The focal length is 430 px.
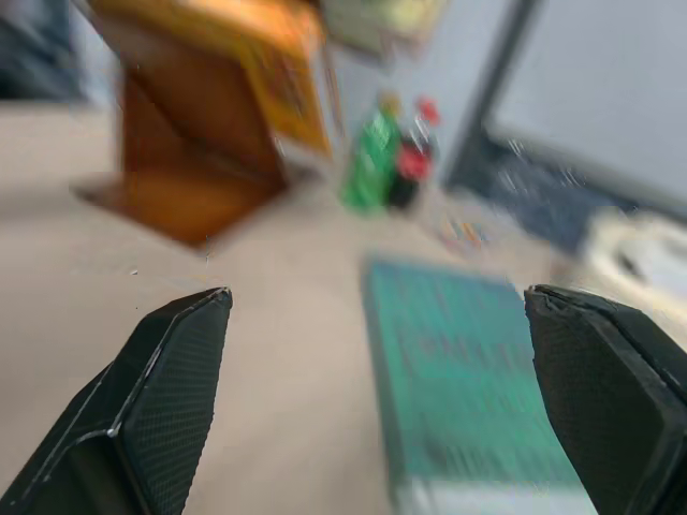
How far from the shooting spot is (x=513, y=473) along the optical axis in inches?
10.19

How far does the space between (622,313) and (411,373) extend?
0.252m

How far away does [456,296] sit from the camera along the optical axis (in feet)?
1.389

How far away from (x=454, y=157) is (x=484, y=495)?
2.415 feet

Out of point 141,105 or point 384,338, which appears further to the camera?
point 141,105

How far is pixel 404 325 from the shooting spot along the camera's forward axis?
0.363 meters

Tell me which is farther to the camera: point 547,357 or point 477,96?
point 477,96

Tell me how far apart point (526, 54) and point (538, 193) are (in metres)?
0.302

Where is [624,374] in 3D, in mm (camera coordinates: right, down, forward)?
(45, 18, 65)

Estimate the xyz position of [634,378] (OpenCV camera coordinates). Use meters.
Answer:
(0.045, 0.018, 0.063)

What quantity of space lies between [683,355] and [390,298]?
327 mm

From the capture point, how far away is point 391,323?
14.20 inches

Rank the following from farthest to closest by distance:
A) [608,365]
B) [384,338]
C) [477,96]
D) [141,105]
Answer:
[477,96] > [141,105] > [384,338] > [608,365]

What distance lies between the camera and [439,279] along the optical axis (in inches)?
17.45

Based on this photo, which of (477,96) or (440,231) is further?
(477,96)

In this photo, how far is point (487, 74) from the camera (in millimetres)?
823

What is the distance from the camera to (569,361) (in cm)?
8.0

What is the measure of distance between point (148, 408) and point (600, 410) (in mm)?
73

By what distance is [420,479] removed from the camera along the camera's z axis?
244 millimetres

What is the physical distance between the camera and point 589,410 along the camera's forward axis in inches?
2.89

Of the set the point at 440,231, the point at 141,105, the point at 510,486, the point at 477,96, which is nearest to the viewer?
the point at 510,486

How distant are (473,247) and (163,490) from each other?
0.565 m

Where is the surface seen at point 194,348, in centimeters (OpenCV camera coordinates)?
(-2.7, 1.7, 8.1)
